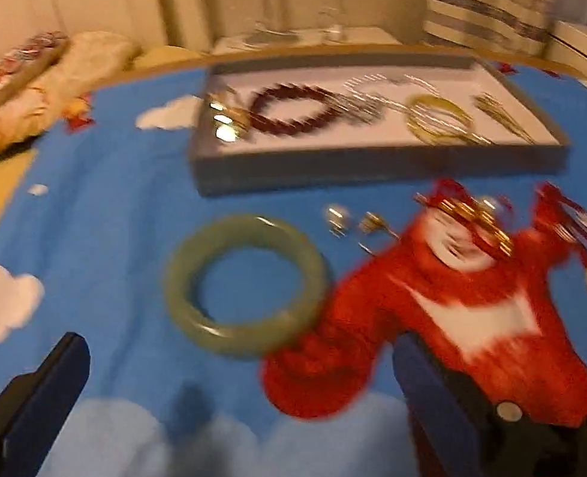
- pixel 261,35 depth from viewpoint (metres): 0.92
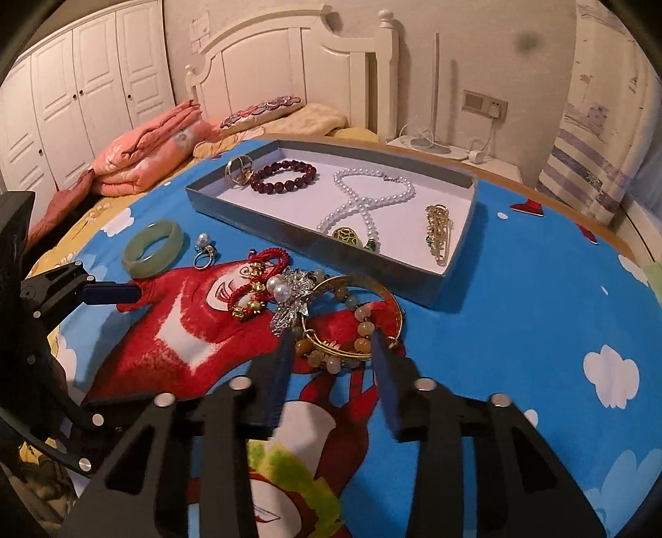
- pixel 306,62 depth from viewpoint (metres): 0.87
